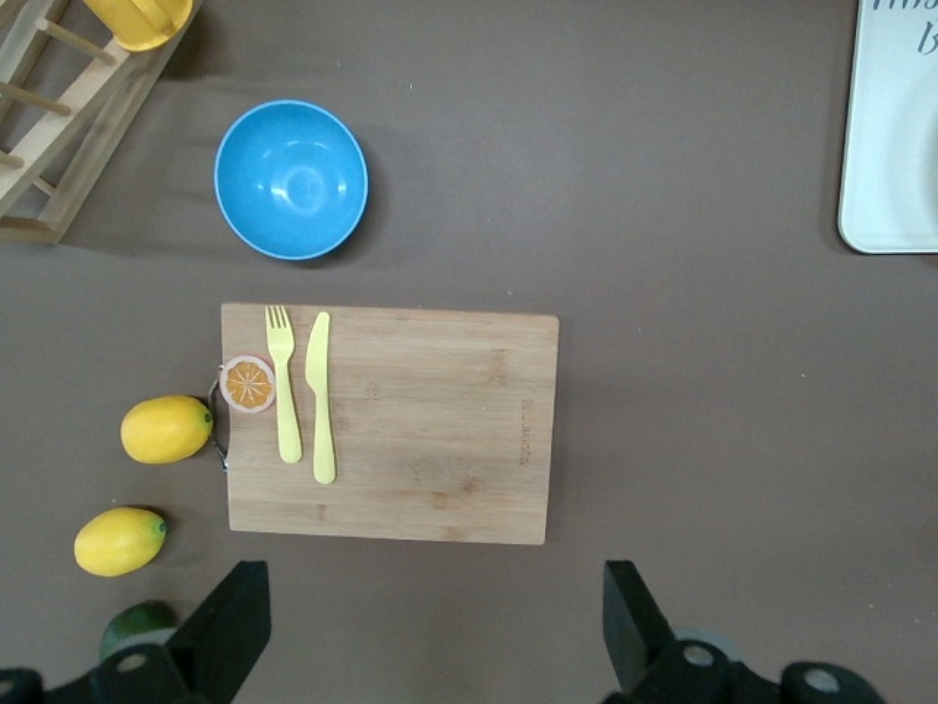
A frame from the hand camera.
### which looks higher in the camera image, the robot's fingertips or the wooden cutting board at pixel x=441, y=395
The wooden cutting board at pixel x=441, y=395.

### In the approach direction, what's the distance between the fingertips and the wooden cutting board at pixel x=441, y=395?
Roughly 39.9 cm.

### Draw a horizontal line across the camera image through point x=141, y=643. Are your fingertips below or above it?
Above.

